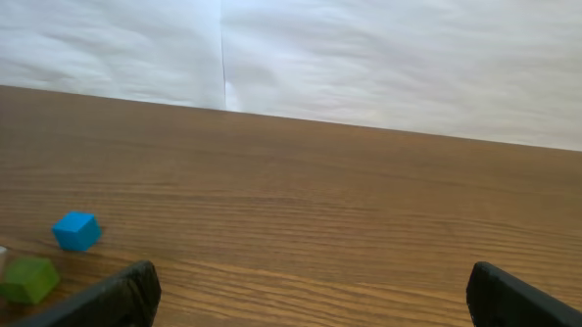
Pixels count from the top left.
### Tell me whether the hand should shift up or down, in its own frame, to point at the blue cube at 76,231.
down

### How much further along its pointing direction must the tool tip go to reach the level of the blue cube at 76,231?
16.7 cm

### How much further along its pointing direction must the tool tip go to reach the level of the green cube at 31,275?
11.2 cm

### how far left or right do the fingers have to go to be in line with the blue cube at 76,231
22.8 cm to the left

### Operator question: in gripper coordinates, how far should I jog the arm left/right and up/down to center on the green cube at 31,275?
22.9 cm to the left, 11.7 cm down

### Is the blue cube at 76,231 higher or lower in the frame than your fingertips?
higher

